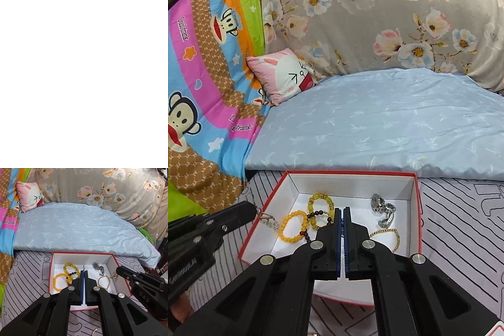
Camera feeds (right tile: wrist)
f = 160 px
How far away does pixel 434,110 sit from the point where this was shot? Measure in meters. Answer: 0.41
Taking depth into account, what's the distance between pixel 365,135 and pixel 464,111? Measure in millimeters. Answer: 381
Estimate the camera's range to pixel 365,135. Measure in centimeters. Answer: 38
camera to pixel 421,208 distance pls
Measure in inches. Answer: 9
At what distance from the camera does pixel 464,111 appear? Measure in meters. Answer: 0.39
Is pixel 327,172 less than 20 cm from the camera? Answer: no
